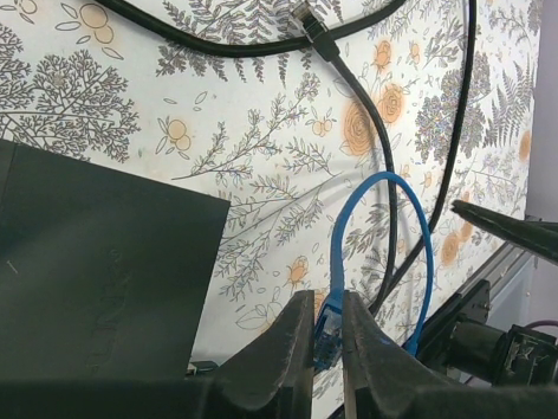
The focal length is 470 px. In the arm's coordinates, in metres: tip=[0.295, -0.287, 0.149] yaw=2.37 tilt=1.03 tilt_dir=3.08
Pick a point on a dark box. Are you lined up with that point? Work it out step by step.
Dark box: at (89, 264)
Going straight down, the gripper lands at: (153, 243)
Error right in the image ≈ -0.029 m
Error up in the image ≈ -0.003 m
Image right, in the arm's axes = (cos(yaw), sin(yaw)) = (cos(2.37), sin(2.37)) = (-0.717, 0.697)
Image up, in the arm's axes = (-sin(yaw), cos(yaw)) = (-0.697, -0.717)
Move = error right · image right + error up · image up = -0.029 · (-0.717, 0.697) + (-0.003) · (-0.697, -0.717) = (0.023, -0.018) m
Target = tip + move = (0.295, -0.287) + (0.023, -0.018) = (0.318, -0.305) m
Length of the move = √(0.023² + (-0.018)²) = 0.029 m
Lined up (within 0.02 m)? 0.029 ≥ 0.02, so no
